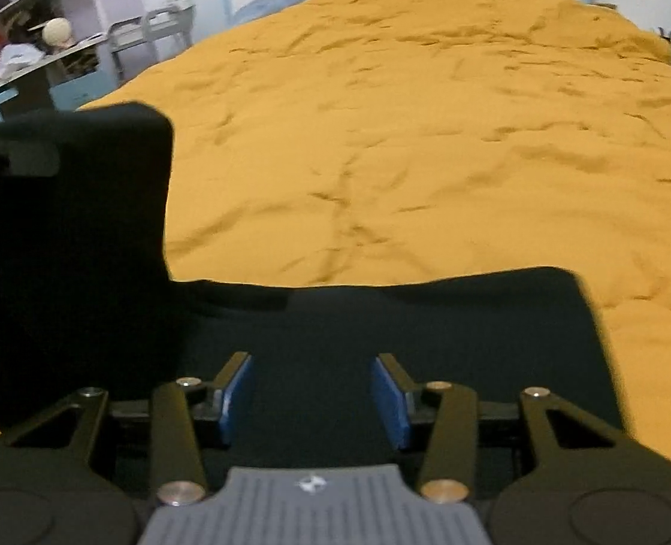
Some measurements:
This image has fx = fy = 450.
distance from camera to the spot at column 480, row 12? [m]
1.061 m

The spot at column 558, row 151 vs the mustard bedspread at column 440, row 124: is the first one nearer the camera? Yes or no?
Yes

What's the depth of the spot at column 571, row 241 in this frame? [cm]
30.5 cm

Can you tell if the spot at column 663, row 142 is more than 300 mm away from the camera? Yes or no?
Yes

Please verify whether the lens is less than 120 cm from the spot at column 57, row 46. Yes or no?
No

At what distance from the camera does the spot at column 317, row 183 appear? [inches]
17.3 in

